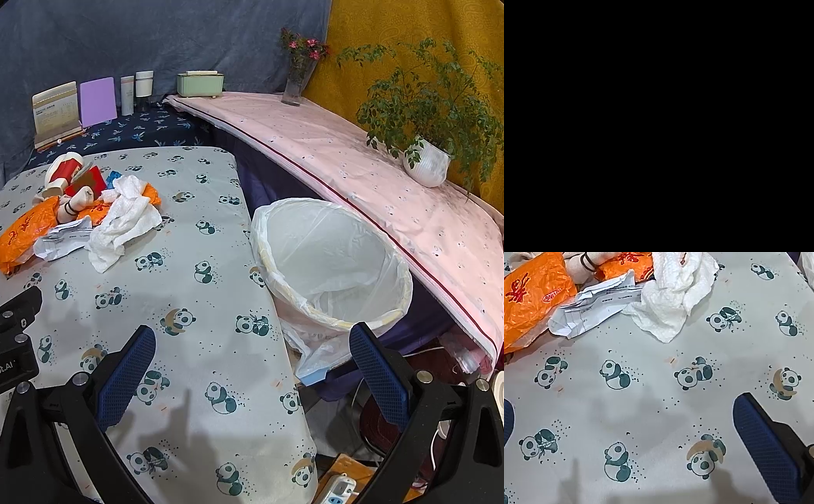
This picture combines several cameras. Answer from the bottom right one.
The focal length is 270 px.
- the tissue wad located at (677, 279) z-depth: 9.5 in
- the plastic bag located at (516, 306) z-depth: 9.1 in
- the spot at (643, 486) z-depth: 8.1 in
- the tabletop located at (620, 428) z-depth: 8.9 in
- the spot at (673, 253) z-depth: 10.1 in
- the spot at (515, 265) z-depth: 10.5 in
